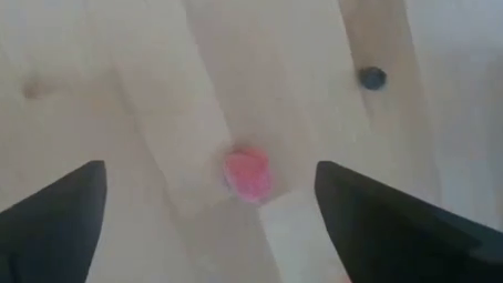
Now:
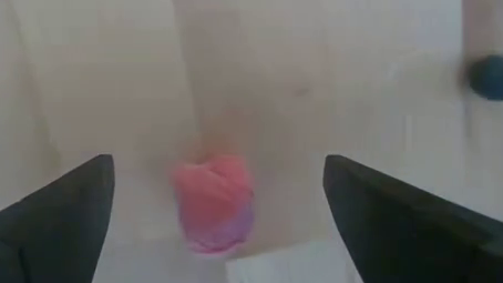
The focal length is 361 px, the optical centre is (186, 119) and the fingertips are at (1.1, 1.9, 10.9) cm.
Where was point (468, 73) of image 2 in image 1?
[359, 77]
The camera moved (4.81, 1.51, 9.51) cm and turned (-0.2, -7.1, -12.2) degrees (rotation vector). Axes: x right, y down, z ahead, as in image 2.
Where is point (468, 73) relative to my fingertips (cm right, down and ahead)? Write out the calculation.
In image 1: (359, 77)
Lens distortion: small
Corrected for the turn = (359, 77) rotated by (0.2, 7.1, 12.2) degrees = (423, 118)
Shift in x = 423 - 468 = -45 px
Pixels from centre = 423 - 186 = 237 px
Depth = (focal length * move right - pixels from centre * move ahead) / shift = (361 * 4.81 - 237 * 9.51) / (-45) = (1736.41 - 2253.87) / (-45) = -517.46 / (-45) = 11.5 cm
Right of the camera: about 9.2 cm
Down from the camera: about -1.4 cm
Offset = (right, down, depth) - fingertips = (9.2, -1.4, 11.5) - (1.1, 1.9, 10.9) = (8.1, -3.3, 0.6) cm
Between the fingers? no
